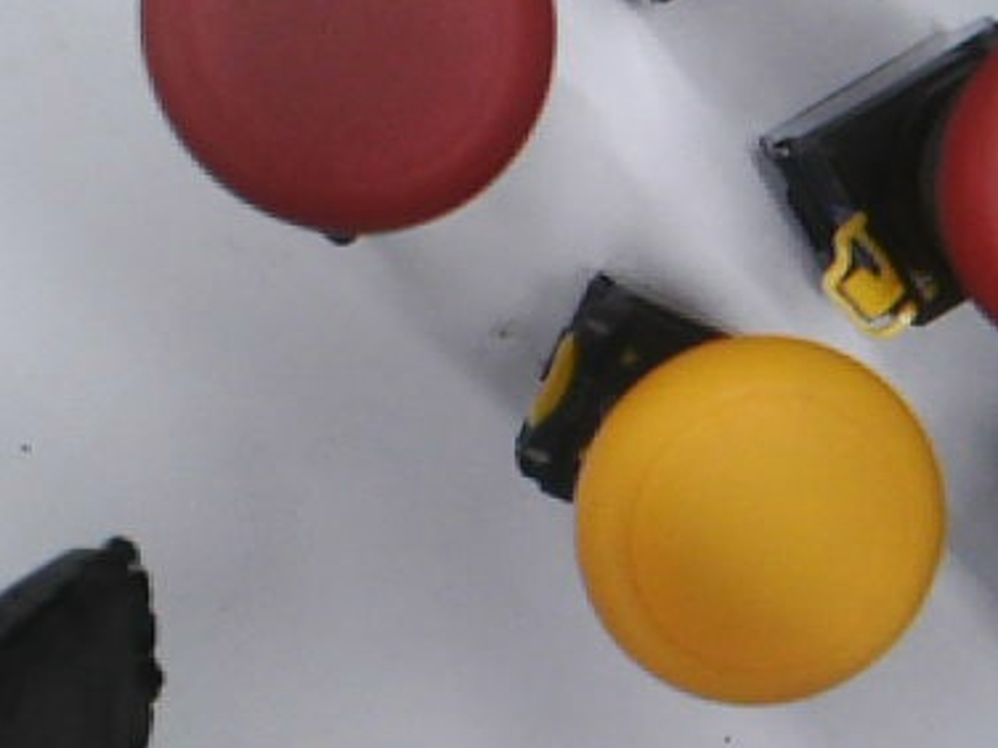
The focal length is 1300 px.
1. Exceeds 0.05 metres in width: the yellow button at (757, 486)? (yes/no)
no
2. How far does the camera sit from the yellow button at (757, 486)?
It's roughly 13.0 centimetres from the lens.
